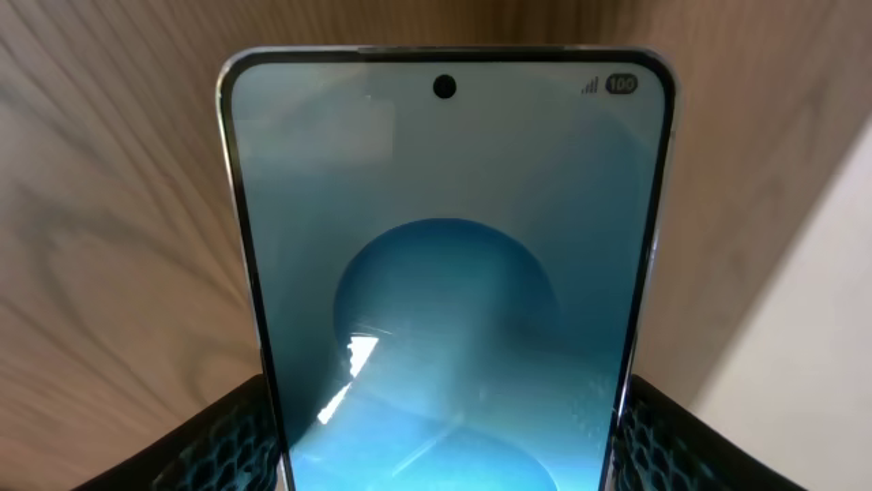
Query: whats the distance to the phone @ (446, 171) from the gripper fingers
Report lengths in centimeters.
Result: 5.1 centimeters
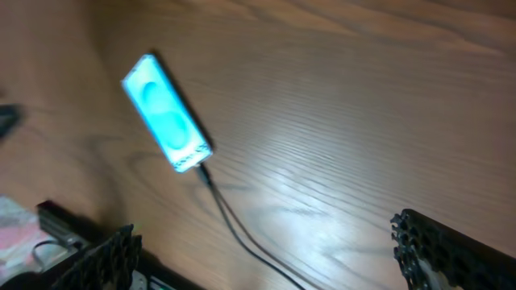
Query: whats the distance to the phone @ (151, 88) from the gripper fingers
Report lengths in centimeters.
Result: 28.2 centimeters
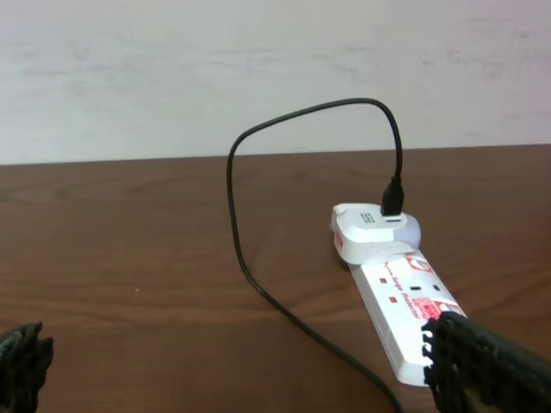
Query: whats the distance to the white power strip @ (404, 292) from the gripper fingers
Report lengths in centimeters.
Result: 24.5 centimeters
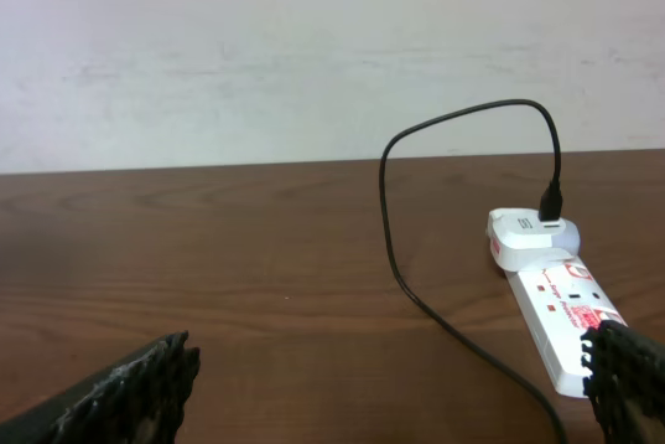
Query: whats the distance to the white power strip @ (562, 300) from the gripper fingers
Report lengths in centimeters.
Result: 24.6 centimeters
